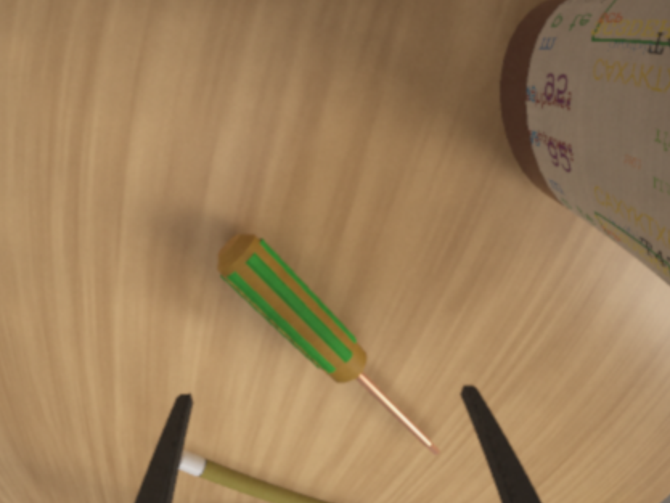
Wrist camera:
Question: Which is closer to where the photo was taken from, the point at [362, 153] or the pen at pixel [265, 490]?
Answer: The point at [362, 153].

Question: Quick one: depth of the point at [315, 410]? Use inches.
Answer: 6 inches.

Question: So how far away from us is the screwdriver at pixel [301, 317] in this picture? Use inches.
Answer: 4 inches.

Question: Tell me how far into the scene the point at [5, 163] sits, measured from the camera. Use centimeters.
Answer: 9 centimeters.

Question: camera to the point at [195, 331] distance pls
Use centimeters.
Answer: 12 centimeters.

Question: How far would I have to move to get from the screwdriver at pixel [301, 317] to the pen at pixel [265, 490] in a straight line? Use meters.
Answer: 0.11 meters.

